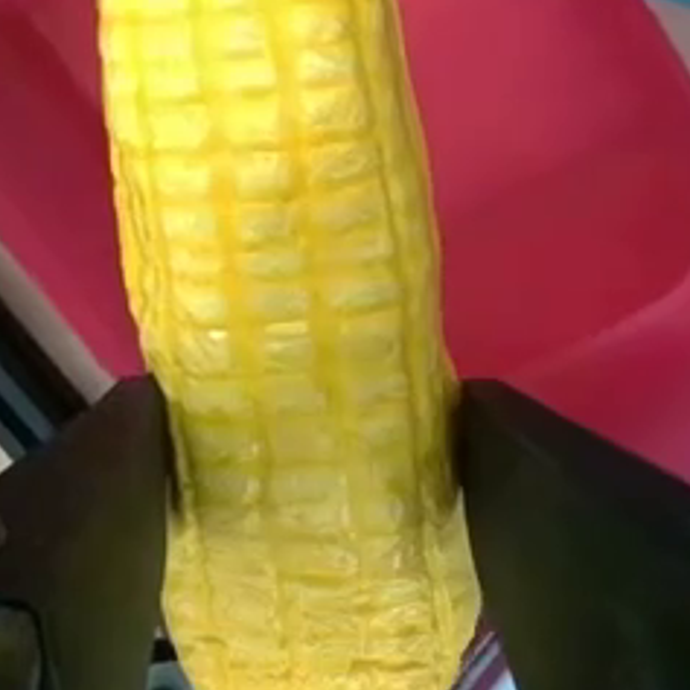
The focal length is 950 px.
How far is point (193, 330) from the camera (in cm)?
9.7
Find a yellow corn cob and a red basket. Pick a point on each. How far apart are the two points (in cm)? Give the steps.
Yellow corn cob: pixel (272, 193), depth ~ 9.3 cm
Red basket: pixel (636, 295), depth ~ 24.4 cm
Difference in the image plane ~ 10.3 cm
Depth difference = 24.4 - 9.3 = 15.1 cm
Straight-line distance = sqrt(difference in the image plane**2 + depth difference**2) = sqrt(10.3**2 + 15.1**2) = 18.3 cm
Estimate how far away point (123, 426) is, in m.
0.09
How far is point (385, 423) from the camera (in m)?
0.10
